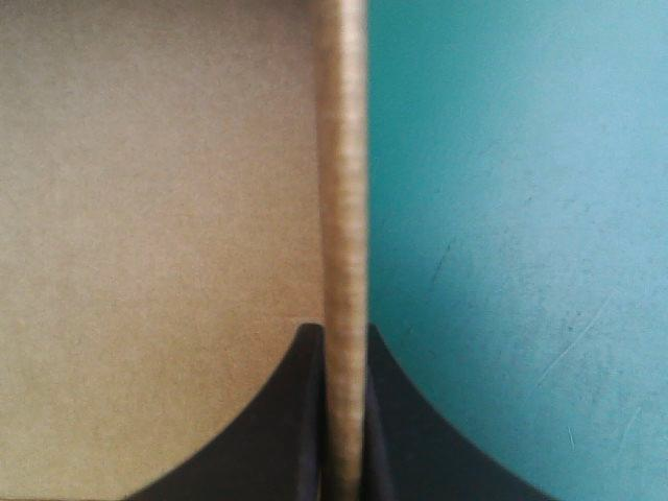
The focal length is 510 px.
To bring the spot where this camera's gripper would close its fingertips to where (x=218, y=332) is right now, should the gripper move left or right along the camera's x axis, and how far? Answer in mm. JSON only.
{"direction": "left", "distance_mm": 41}

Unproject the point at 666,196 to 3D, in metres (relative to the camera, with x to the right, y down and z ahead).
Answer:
(0.185, -0.016, 0.289)

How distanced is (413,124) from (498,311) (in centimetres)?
13.8

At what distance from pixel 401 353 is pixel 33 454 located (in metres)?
0.195

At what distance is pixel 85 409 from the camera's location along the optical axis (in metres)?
0.189

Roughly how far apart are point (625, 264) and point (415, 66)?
18.9 cm

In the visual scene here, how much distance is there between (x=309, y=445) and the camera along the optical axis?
2.91 inches

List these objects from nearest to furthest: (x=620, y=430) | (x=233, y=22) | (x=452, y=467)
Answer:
(x=452, y=467)
(x=233, y=22)
(x=620, y=430)

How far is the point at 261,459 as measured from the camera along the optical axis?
0.067m

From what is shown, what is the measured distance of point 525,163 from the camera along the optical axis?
322 millimetres

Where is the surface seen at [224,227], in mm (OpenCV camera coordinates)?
(-36, 0, 172)

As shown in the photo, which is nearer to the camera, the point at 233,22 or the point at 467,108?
the point at 233,22

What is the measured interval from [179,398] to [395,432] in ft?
0.426

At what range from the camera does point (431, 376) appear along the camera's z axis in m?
0.304

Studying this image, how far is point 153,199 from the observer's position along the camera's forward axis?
0.572 ft

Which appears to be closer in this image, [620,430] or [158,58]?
[158,58]

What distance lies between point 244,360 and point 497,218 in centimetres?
19.9

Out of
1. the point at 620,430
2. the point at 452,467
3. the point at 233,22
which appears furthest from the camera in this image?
the point at 620,430

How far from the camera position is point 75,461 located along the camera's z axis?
19.4 cm

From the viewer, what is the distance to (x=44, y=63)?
0.171 metres

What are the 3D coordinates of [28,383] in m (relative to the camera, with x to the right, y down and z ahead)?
(-0.110, 0.057, 0.189)

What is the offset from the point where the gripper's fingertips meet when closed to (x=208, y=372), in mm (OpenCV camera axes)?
(-45, 19, 59)

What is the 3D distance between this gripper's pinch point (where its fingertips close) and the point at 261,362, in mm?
62

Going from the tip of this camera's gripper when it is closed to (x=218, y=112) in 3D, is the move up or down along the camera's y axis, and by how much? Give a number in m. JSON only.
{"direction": "up", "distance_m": 0.069}

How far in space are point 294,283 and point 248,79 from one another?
2.63 inches

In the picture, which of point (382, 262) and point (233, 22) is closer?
point (233, 22)

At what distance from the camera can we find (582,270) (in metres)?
0.293
